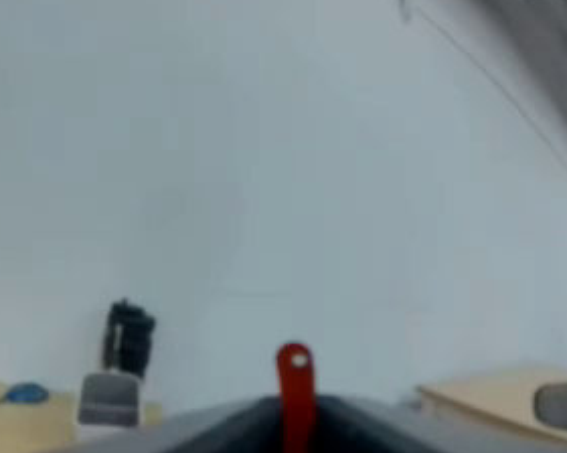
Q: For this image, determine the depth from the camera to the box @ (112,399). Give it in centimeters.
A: 39.6
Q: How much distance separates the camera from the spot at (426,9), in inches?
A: 43.3
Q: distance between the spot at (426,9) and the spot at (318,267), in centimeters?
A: 122.8
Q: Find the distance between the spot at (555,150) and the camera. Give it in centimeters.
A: 174.6
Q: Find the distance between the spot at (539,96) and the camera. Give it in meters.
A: 1.719
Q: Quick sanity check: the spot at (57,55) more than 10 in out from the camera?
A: Yes
